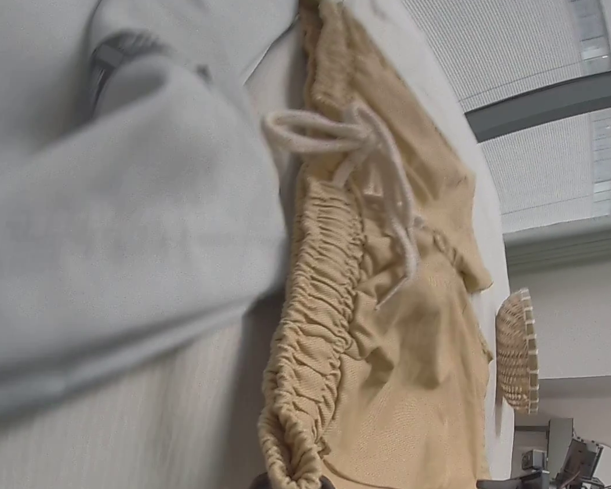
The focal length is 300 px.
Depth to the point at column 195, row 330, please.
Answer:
The point at column 195, row 330 sits 0.083 m from the camera.
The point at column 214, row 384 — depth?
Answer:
From the look of it, the point at column 214, row 384 is 0.085 m from the camera.
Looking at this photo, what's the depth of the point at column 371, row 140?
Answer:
The camera sees the point at column 371, row 140 at a depth of 0.147 m.
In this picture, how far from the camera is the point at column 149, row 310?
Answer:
Along the camera's viewing axis, the point at column 149, row 310 is 0.065 m out.
